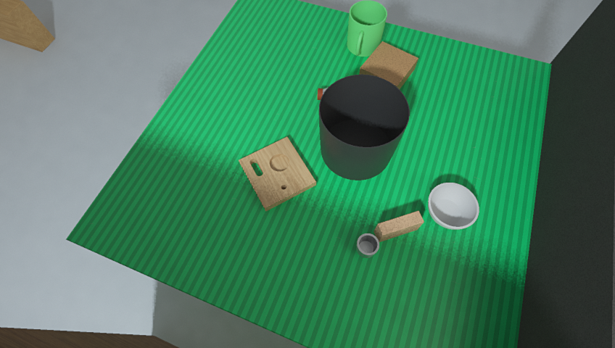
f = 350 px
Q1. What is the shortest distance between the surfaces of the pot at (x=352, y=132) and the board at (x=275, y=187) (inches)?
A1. 1.8in

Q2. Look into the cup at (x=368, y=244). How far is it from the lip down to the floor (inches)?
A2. 1.4in

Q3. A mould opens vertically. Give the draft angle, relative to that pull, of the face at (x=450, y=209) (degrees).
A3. 90°

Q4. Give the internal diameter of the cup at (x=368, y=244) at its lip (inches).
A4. 1.5in

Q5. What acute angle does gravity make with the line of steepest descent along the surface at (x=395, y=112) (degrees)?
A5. 2°

